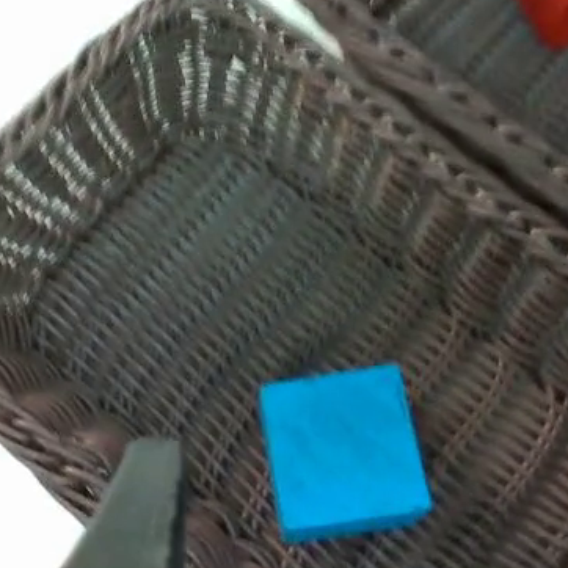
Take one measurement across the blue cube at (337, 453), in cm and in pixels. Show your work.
Real size ≈ 5.0 cm
Opposite edges: (270, 465), (416, 441)
Size in pixels = √((416 - 270)² + (465 - 441)²) = 148 px
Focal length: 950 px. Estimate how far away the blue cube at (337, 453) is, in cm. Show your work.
Depth = focal length · real size / size in pixels = 950 · 5.0 / 148 = 32.1 cm
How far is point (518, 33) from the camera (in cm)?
43.0
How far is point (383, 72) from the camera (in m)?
0.369
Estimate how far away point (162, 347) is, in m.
0.393
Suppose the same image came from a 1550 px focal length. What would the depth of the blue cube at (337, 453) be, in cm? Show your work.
Depth = focal length · real size / size in pixels = 1550 · 5.0 / 148 = 52.4 cm
